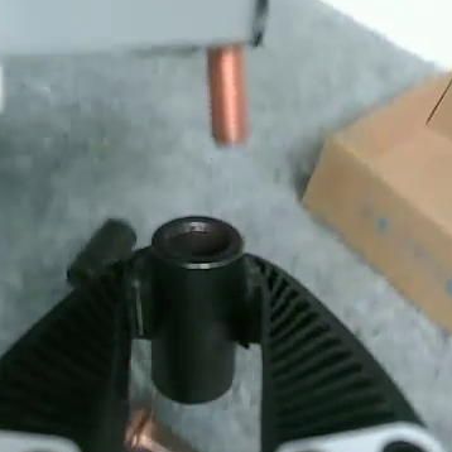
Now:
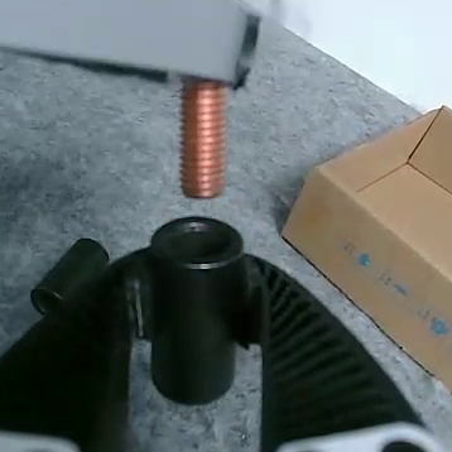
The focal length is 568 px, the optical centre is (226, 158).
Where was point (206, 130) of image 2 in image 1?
moved
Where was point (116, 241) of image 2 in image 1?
[145, 218]
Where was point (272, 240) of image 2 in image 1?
[291, 209]
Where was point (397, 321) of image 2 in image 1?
[415, 283]
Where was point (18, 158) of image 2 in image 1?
[48, 142]
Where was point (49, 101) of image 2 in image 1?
[72, 83]
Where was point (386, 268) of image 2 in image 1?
[404, 234]
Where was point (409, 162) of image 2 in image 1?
[428, 123]
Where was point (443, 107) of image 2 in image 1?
out of view
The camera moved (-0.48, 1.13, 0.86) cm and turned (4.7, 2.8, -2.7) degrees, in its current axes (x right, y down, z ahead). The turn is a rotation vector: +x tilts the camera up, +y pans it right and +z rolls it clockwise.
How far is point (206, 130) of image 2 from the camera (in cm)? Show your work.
In image 1: it moved, so can't triangulate
Depth ~ 11.2 cm
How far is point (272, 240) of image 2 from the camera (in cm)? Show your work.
In image 1: (291, 209)
Lens distortion: small
Corrected for the turn = (291, 209) rotated by (-4.7, -2.8, 2.7) degrees = (260, 258)
Parallax in y = 258 - 240 = 18 px
Pixels from centre = 258 - 158 = 100 px
Depth = (focal length * move down - pixels from centre * move ahead) / parallax = (568 * 1.13 - 100 * 0.86) / 18 = (641.84 - 86) / 18 = 555.84 / 18 = 30.9 cm
